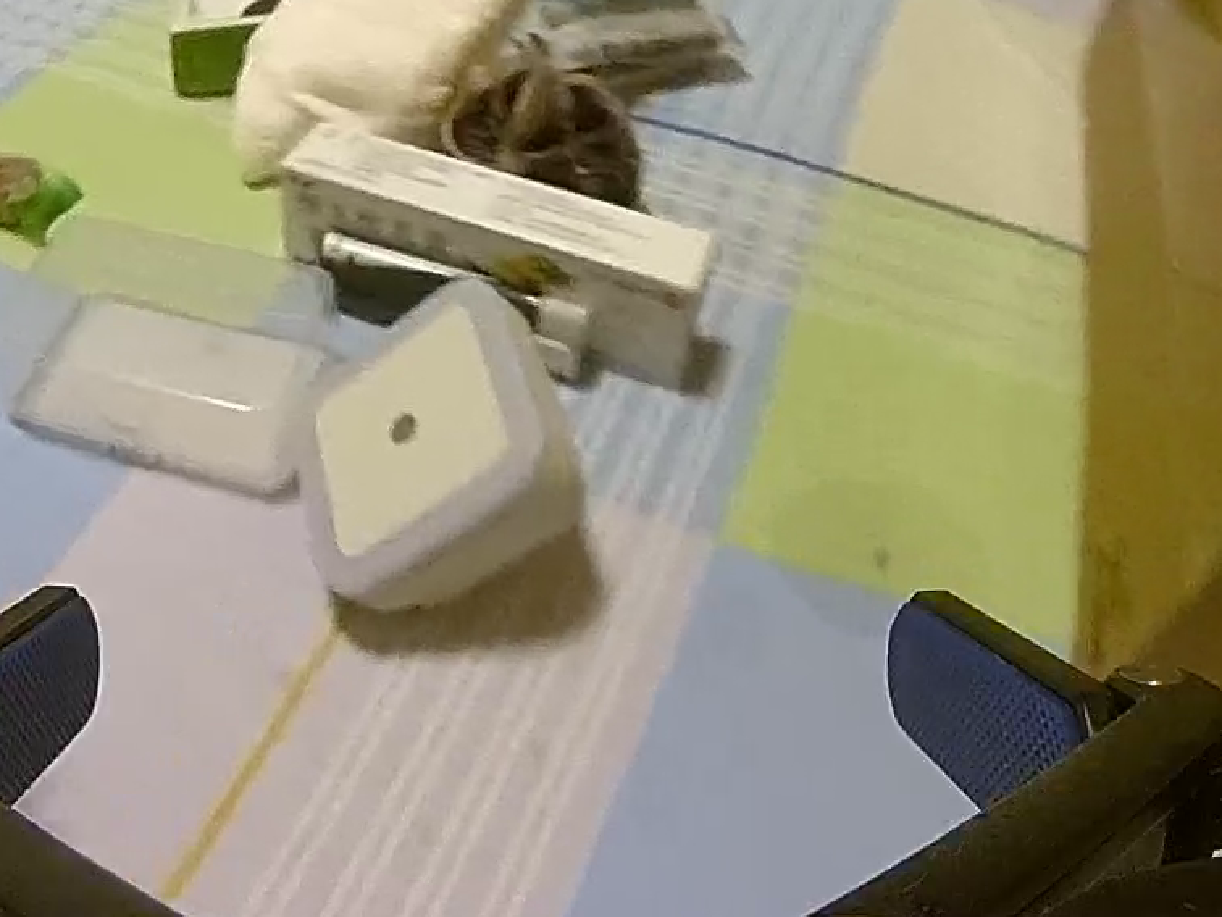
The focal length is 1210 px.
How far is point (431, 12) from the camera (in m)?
0.38
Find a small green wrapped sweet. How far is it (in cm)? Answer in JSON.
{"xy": [10, 194], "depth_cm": 36.9}
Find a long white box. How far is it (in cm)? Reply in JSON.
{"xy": [499, 234], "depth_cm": 33.2}
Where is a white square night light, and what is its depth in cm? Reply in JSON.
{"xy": [435, 470], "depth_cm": 26.2}
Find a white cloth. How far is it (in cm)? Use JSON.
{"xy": [378, 49], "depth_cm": 37.8}
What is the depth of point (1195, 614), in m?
0.22
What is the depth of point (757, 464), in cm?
32.4
